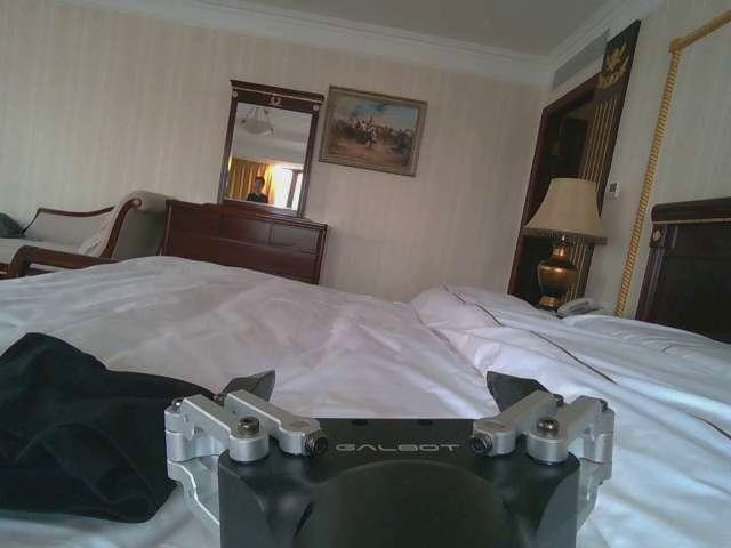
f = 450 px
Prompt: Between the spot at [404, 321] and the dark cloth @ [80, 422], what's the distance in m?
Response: about 0.89 m

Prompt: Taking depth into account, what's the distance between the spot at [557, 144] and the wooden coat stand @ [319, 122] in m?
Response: I can't see the wooden coat stand here.

